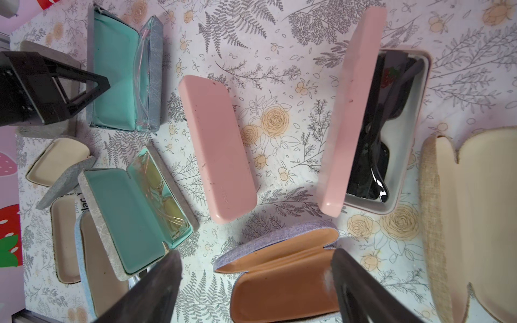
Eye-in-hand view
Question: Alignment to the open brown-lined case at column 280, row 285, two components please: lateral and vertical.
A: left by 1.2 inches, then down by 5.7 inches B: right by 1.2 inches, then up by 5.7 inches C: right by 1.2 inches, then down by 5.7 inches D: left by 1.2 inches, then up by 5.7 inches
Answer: C

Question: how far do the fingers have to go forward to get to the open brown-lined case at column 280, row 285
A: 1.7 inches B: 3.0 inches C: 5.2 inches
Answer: B

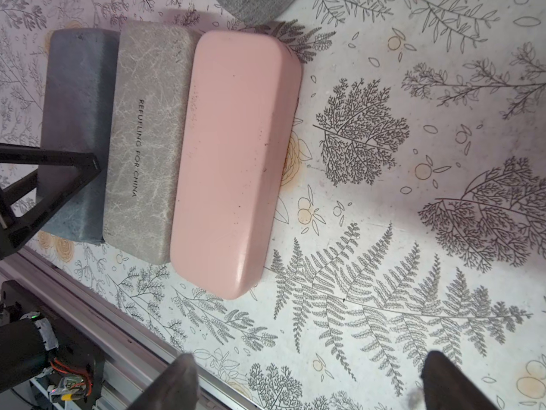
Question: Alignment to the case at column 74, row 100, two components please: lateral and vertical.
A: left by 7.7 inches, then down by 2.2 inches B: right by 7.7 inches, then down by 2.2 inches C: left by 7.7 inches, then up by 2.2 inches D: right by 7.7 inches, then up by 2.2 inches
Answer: C

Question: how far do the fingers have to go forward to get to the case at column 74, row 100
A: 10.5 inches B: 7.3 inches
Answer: B

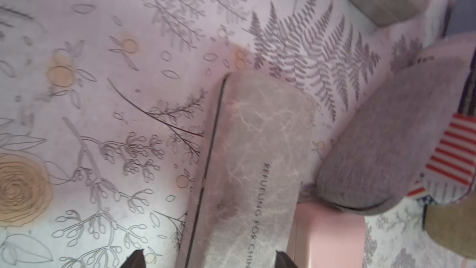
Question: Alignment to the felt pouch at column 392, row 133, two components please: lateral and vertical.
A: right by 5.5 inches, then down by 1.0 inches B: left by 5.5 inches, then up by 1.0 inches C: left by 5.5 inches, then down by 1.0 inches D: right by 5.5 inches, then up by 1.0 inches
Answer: D

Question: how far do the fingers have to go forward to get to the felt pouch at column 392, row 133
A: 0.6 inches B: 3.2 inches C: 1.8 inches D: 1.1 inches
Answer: B

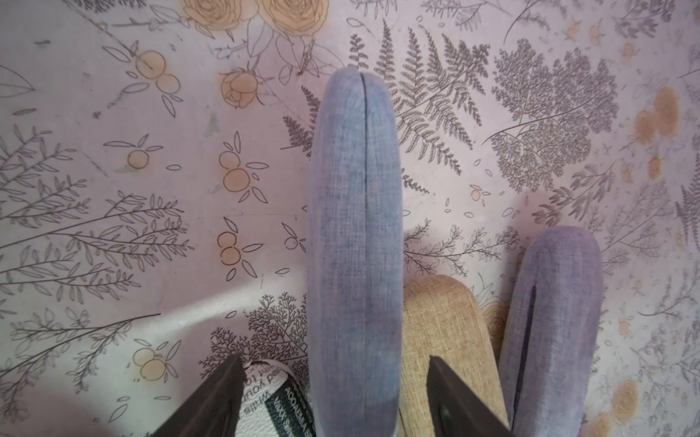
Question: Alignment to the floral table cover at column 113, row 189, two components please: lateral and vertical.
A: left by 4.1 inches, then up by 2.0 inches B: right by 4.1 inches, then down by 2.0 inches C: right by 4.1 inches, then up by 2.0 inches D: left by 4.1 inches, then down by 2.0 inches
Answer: A

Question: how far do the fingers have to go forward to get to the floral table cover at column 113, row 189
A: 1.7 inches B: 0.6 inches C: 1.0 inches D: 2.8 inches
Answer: A

